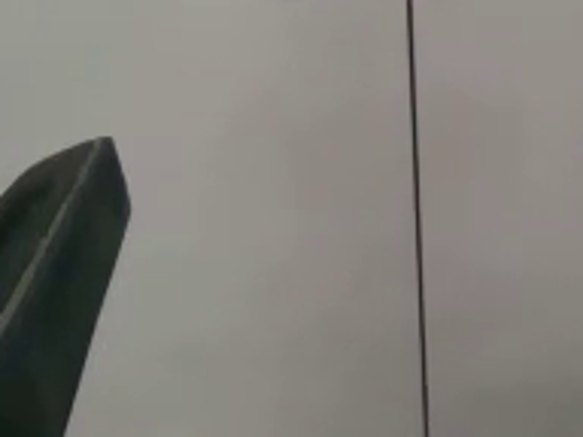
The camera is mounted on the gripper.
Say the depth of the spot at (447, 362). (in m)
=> approximately 0.682 m
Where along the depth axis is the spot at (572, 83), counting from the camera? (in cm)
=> approximately 53.4 cm
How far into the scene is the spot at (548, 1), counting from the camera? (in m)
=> approximately 0.505 m
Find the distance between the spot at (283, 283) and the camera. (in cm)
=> approximately 64.8 cm
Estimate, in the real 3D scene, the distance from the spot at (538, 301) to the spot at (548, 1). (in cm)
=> approximately 21.8 cm
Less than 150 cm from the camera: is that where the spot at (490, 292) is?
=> yes
